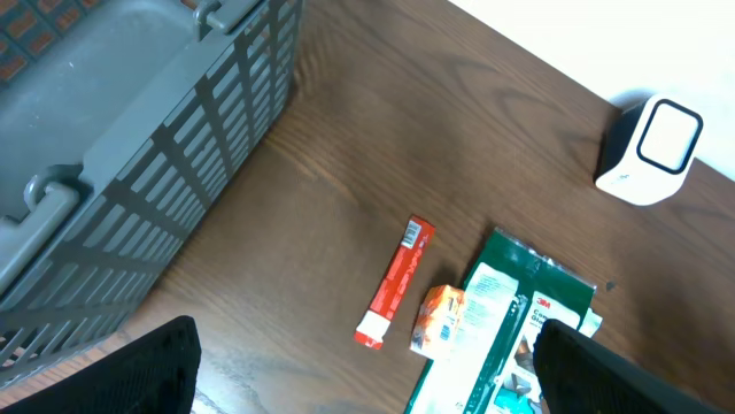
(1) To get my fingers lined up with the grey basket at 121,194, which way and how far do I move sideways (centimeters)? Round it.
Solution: 14 centimeters to the left
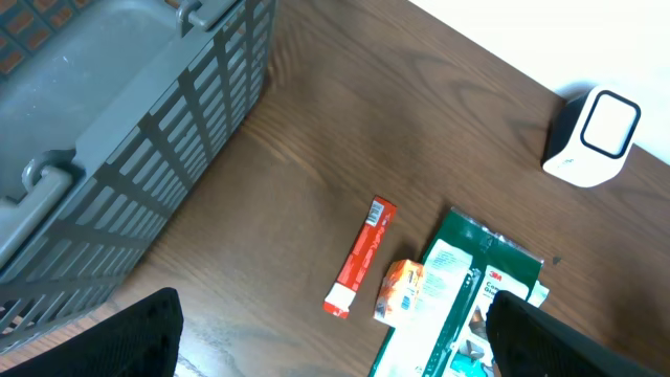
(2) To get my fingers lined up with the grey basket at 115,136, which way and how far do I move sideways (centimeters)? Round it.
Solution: 12 centimeters to the left
